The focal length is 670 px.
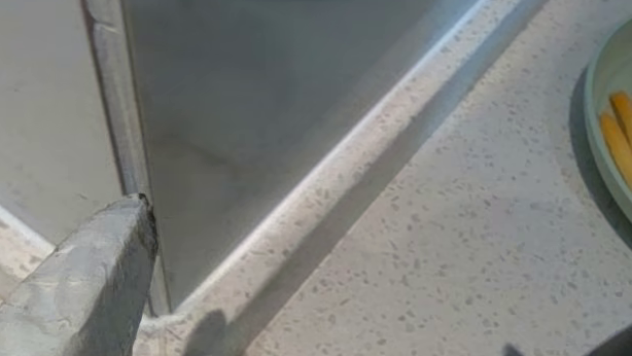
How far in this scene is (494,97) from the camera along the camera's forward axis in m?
0.36

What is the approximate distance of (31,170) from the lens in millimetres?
183

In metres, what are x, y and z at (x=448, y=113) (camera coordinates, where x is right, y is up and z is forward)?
(0.068, 0.032, 0.341)

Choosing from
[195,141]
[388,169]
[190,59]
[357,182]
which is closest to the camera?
[190,59]

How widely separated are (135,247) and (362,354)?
0.16 metres

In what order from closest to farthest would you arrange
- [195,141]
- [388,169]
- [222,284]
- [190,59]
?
[190,59], [195,141], [222,284], [388,169]

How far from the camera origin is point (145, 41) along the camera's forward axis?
0.12m

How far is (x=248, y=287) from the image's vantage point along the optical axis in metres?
0.22

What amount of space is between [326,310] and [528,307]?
3.52 inches

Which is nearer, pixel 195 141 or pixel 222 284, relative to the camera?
pixel 195 141

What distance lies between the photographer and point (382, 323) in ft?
0.88

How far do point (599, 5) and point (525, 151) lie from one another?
0.468 feet

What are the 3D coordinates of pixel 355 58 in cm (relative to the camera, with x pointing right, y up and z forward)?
(1.4, 3.9, 22.3)

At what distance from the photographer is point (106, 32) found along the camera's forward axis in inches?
4.47

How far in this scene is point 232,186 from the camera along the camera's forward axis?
194 millimetres

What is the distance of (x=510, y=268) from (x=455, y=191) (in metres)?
0.05

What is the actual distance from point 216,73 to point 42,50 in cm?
3.5

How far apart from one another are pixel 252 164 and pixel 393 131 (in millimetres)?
97

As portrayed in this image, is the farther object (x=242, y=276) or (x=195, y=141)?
(x=242, y=276)

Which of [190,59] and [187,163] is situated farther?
[187,163]

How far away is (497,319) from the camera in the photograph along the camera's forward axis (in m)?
0.28

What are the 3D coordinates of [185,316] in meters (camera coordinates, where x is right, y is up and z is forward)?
(-0.041, -0.044, 0.211)

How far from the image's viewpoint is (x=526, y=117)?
0.35 meters
